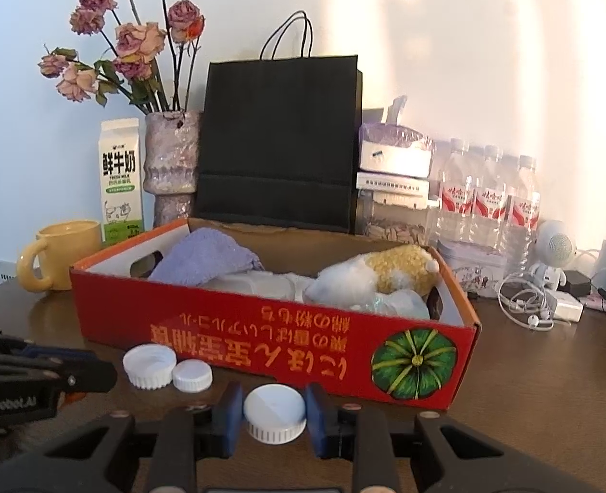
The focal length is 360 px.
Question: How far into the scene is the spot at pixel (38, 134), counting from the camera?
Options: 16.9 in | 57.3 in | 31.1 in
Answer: 31.1 in

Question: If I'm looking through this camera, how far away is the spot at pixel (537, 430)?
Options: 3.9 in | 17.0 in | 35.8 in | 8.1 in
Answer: 8.1 in

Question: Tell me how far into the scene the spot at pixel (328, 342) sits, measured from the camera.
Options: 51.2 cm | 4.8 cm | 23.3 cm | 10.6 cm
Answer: 23.3 cm

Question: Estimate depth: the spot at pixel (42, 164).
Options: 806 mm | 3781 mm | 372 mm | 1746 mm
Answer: 806 mm

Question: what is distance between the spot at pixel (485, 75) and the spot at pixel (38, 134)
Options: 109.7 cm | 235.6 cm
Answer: 109.7 cm

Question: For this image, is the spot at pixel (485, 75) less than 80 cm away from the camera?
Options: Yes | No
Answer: Yes

